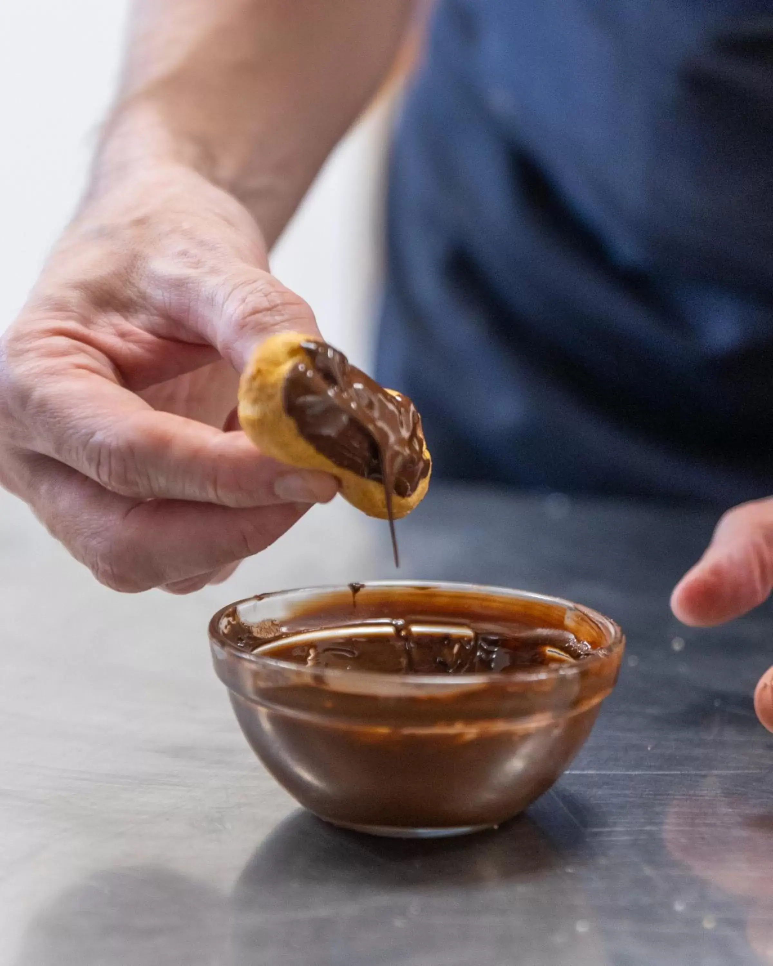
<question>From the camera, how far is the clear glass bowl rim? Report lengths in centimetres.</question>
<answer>41.7</answer>
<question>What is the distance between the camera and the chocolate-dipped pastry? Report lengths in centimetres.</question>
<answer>44.2</answer>
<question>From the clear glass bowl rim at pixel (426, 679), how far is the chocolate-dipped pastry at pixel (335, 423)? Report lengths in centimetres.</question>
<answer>7.0</answer>
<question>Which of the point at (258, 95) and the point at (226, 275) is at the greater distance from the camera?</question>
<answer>point at (258, 95)</answer>
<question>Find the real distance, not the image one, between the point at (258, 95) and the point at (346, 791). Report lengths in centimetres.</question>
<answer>31.7</answer>
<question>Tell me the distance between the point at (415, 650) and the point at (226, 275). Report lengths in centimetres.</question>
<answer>11.3</answer>
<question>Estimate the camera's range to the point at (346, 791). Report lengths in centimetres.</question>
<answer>43.2</answer>
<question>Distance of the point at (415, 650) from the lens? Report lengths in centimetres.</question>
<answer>46.3</answer>
